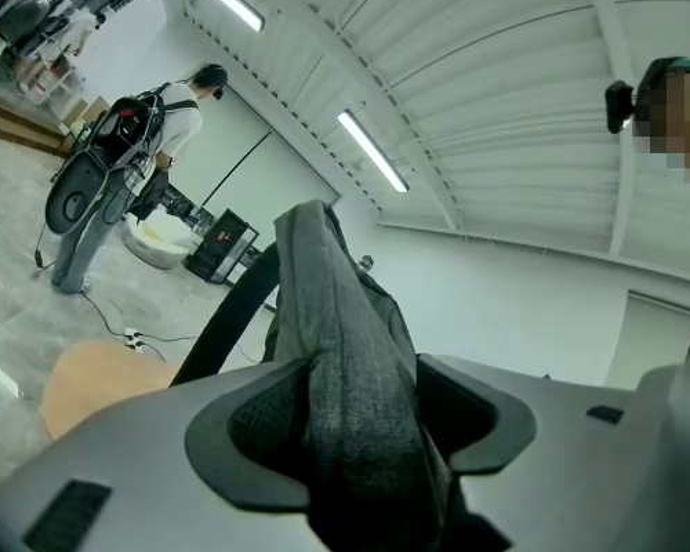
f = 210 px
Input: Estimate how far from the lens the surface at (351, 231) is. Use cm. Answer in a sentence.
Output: Looking through the camera, the surface at (351, 231) is about 364cm away.
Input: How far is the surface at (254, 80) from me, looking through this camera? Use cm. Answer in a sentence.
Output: The estimated depth of the surface at (254, 80) from the camera is 221cm.
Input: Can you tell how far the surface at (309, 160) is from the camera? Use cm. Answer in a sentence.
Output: The camera is separated from the surface at (309, 160) by 300cm.
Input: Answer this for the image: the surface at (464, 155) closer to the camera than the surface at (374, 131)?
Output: yes
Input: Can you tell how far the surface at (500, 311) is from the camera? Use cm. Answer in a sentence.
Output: Relative to the camera, the surface at (500, 311) sits at a depth of 175cm.
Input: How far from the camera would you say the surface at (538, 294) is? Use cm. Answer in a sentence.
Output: The surface at (538, 294) lies at roughly 153cm from the camera.
